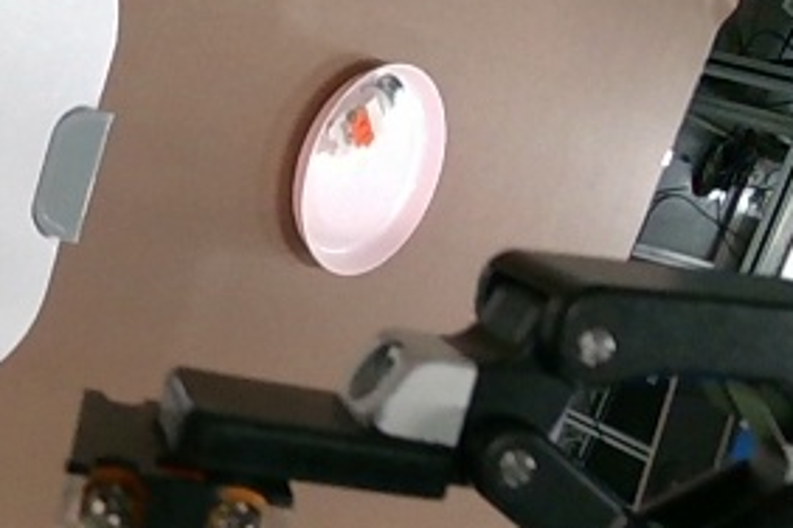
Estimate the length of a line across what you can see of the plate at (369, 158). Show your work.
Physical size ≈ 18.2 cm
Edge pixels: (342, 274), (395, 64)
Apparent size = √((395 - 342)² + (274 - 64)²) = 217 px
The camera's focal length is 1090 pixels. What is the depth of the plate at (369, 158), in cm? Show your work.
Distance from the camera = focal length × physical size / apparent size = 1090 × 18.2 / 217 = 91.4 cm
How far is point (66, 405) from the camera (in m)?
0.781
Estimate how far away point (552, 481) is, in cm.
17.1
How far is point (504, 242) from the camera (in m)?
1.145
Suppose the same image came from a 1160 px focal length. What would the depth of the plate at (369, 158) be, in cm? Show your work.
Distance from the camera = focal length × physical size / apparent size = 1160 × 18.2 / 217 = 97.3 cm
